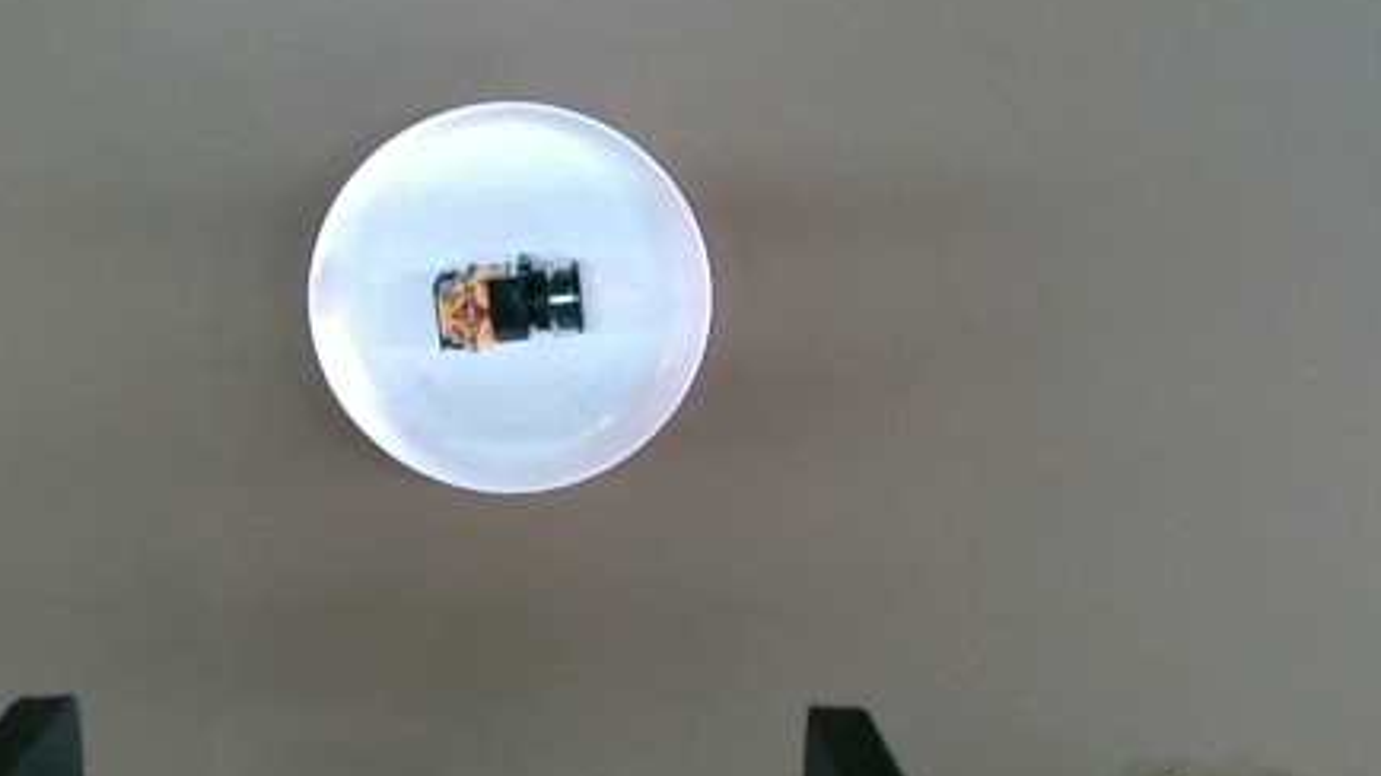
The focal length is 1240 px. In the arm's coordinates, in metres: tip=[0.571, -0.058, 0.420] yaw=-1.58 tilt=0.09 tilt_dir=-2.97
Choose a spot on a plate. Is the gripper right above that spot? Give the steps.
Plate: pixel (488, 179)
Where the gripper would land: (489, 236)
Offset right in the image ≈ 0.000 m
Offset up in the image ≈ 0.027 m
Image right, in the arm's axes = (cos(yaw), sin(yaw)) = (cos(-1.58), sin(-1.58)) = (-0.009, -1.000)
Image up, in the arm's axes = (-sin(yaw), cos(yaw)) = (1.000, -0.009)
Move = offset right × image right + offset up × image up = 0.000 × (-0.009, -1.000) + 0.027 × (1.000, -0.009) = (0.027, 0.000) m
Target = tip + move = (0.571, -0.058) + (0.027, 0.000) = (0.598, -0.058) m
Length of the move = √(0.027² + 0.000²) = 0.027 m
Lined up (within 0.02 m)? 0.027 ≥ 0.02, so no
